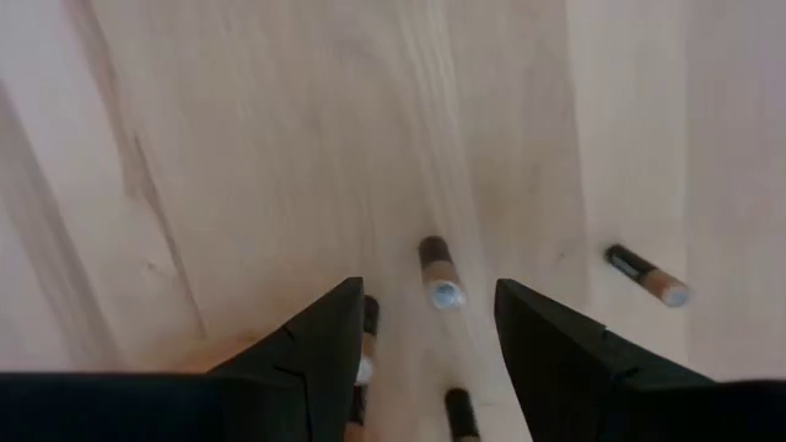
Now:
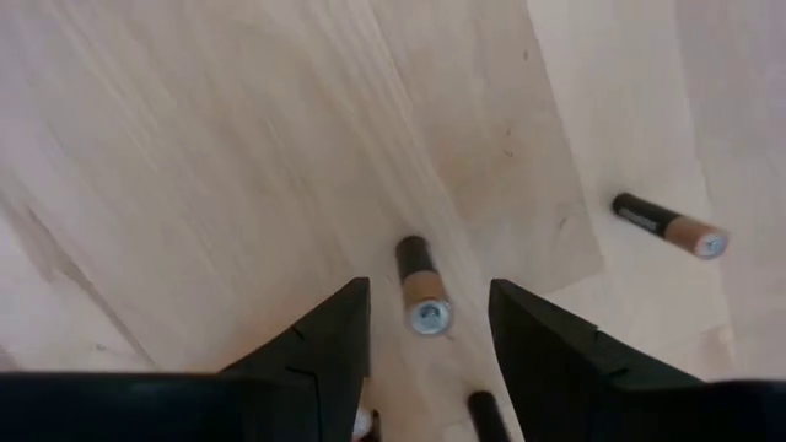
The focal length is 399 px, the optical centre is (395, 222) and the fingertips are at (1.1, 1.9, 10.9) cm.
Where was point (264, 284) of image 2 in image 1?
[304, 251]
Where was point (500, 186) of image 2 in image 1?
[519, 213]
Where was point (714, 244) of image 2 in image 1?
[677, 295]
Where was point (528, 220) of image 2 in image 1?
[535, 246]
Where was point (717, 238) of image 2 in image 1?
[681, 291]
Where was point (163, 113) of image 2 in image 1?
[265, 93]
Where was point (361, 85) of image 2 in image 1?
[428, 108]
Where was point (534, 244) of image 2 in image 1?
[536, 268]
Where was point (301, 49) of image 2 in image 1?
[388, 70]
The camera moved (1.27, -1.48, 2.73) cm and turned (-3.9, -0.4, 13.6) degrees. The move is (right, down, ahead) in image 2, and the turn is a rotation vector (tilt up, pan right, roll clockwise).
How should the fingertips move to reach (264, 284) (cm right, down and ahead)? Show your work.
In image 1: (304, 251)
Lens distortion: small
With the camera's turn undone = (304, 251) rotated by (3.9, 0.4, -13.6) degrees = (313, 244)
Shift in x = 313 - 264 = 49 px
Pixels from centre = 313 - 395 = -82 px
Depth = (focal length × move right - pixels from centre × move ahead) / shift = (399 × 1.27 - (-82) × 2.73) / 49 = (506.73 - (-223.86)) / 49 = 730.59 / 49 = 14.9 cm
Right of the camera = (x - centre x) × depth / focal length = (264 - 395) × 14.9 / 399 = -4.9 cm
Down from the camera = (y - centre y) × depth / focal length = (284 - 222) × 14.9 / 399 = 2.3 cm
From the fingertips = (right, down, depth) - fingertips = (-4.9, 2.3, 14.9) - (1.1, 1.9, 10.9) = (-6.0, 0.4, 4.0) cm
Between the fingers? no
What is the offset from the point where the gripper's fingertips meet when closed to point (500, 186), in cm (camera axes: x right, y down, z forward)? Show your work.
In image 1: (519, 213)
Lens distortion: small
With the camera's turn undone = (519, 213) rotated by (3.9, 0.4, -13.6) degrees = (514, 156)
Shift in y = 156 - 186 = -30 px
Pixels from centre = 156 - 222 = -66 px
Depth = (focal length × move down - pixels from centre × move ahead) / shift = (399 × (-1.48) - (-66) × 2.73) / (-30) = (-590.52 - (-180.18)) / (-30) = -410.34 / (-30) = 13.7 cm
Right of the camera = (x - centre x) × depth / focal length = (500 - 395) × 13.7 / 399 = 3.6 cm
Down from the camera = (y - centre y) × depth / focal length = (186 - 222) × 13.7 / 399 = -1.2 cm
From the fingertips = (right, down, depth) - fingertips = (3.6, -1.2, 13.7) - (1.1, 1.9, 10.9) = (2.5, -3.1, 2.8) cm
Between the fingers? no
